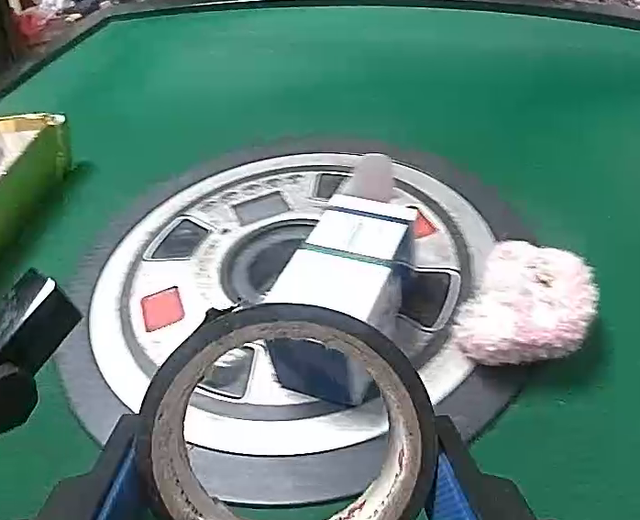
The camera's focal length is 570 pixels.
### Say the depth of the spot at <237, 115>. Use a full sentence.
In camera coordinates, the spot at <237, 115> has a depth of 38.7 centimetres.

### Along the viewing direction, how far away is the spot at <9, 57>? Use a full sentence.
The estimated depth of the spot at <9, 57> from the camera is 119.6 centimetres.

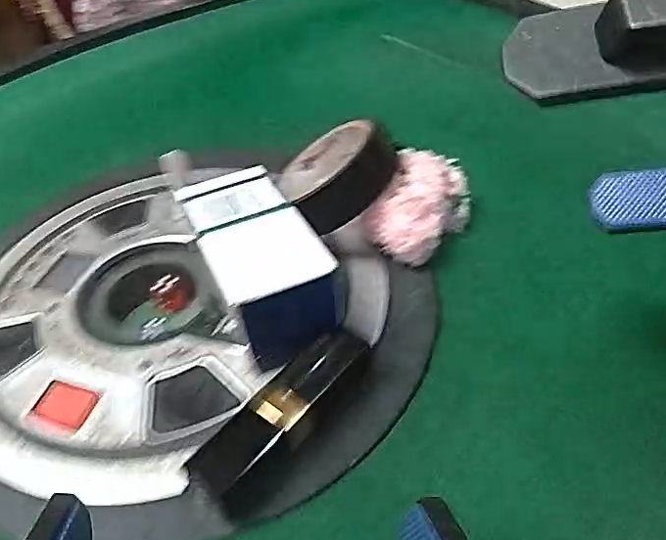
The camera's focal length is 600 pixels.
### Say the depth of the spot at <572, 132>. Use a full sentence.
In camera coordinates, the spot at <572, 132> has a depth of 32.4 centimetres.

### Along the viewing direction, how far away is the spot at <413, 226>? Use a full sentence.
The estimated depth of the spot at <413, 226> from the camera is 22.9 centimetres.

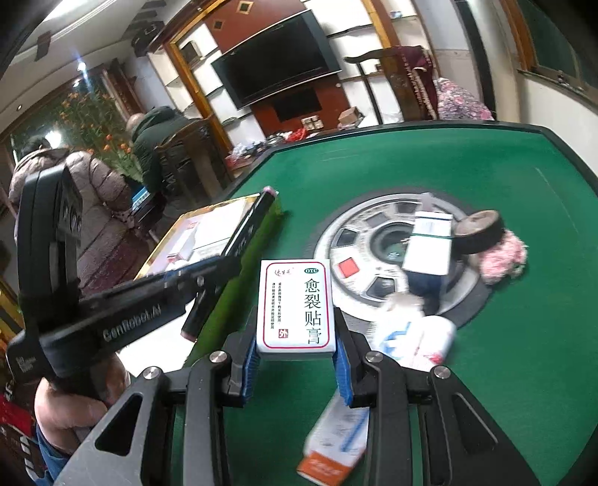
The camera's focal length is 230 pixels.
### Say the depth of the spot at <321, 188>. Use a full sentence.
In camera coordinates, the spot at <321, 188> has a depth of 38.4 centimetres.

### Along the viewing direction, how far away is the spot at <145, 208>? Use a full sentence.
The estimated depth of the spot at <145, 208> from the camera is 131.1 centimetres.

